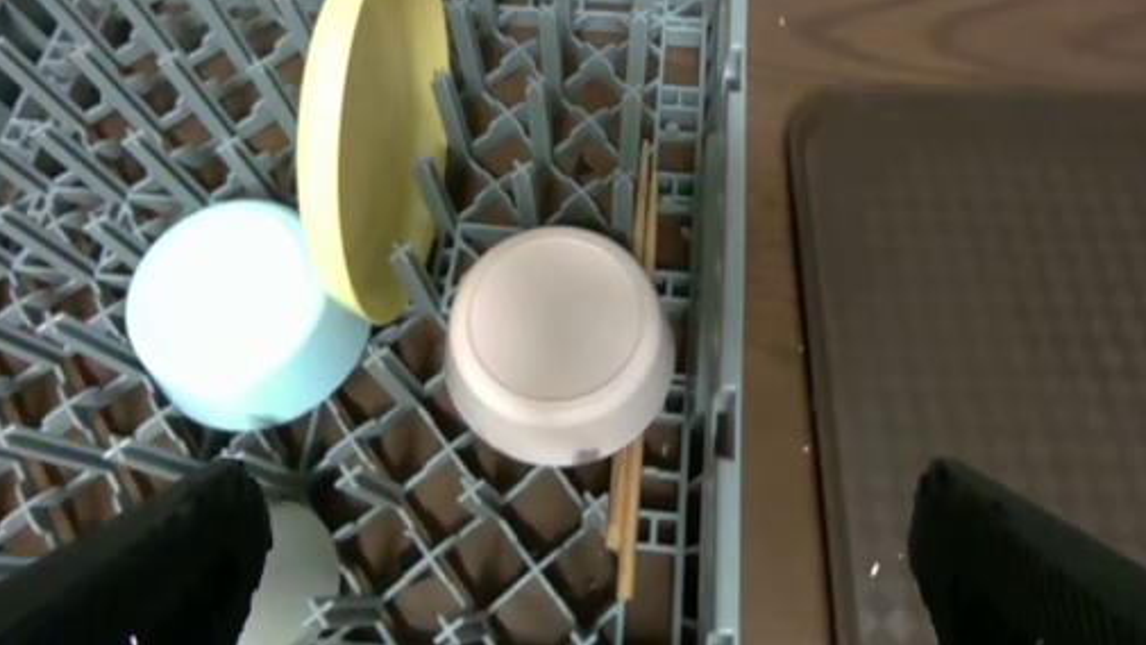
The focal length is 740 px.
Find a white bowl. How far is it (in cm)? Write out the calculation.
Position in the image: (559, 348)
Edges: (559, 228), (559, 464)
Size in pixels = 464 - 228 = 236 px
Real size ≈ 11.2 cm
Depth = focal length · real size / size in pixels = 740 · 11.2 / 236 = 35.1 cm
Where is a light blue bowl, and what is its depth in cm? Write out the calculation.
Position in the image: (246, 341)
Edges: (177, 223), (302, 413)
Size in pixels = √((302 - 177)² + (413 - 223)²) = 227 px
Real size ≈ 11.5 cm
Depth = focal length · real size / size in pixels = 740 · 11.5 / 227 = 37.5 cm
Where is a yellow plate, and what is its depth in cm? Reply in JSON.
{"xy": [382, 105], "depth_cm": 36.4}
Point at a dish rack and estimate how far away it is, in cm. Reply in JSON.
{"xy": [69, 101], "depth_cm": 49.9}
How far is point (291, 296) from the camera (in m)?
0.353
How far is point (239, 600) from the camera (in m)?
0.095
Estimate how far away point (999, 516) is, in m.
0.076
